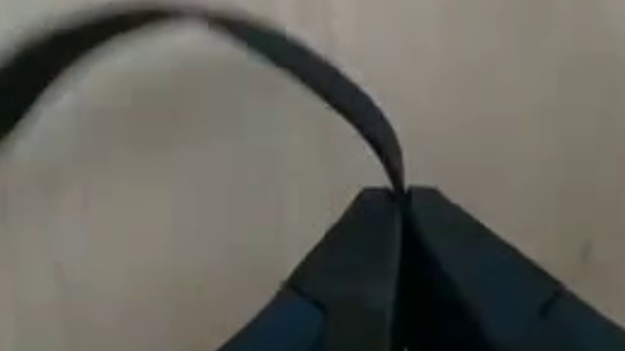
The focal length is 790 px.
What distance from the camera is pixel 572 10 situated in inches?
4.91

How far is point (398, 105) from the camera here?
12.9 cm

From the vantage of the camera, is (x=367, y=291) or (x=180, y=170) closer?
(x=367, y=291)

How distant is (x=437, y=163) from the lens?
0.127m

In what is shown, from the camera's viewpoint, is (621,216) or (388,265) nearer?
(388,265)

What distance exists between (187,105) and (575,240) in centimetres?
6.7

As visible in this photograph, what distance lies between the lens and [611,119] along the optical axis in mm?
123

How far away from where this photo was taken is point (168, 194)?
134 millimetres

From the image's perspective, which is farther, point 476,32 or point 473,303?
point 476,32

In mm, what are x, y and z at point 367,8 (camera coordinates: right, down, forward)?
(9, -28, 130)

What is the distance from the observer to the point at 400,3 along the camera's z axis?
0.129 meters

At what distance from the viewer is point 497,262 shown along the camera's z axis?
8.1cm

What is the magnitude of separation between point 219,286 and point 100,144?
0.032 m

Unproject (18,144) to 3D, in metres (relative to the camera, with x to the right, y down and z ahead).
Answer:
(-0.052, -0.006, 0.139)

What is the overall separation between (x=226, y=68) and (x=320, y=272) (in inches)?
2.52

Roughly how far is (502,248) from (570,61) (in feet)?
0.171

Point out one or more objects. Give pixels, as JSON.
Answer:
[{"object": "black rubber band", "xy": [1, 100]}]

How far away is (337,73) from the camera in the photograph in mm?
130
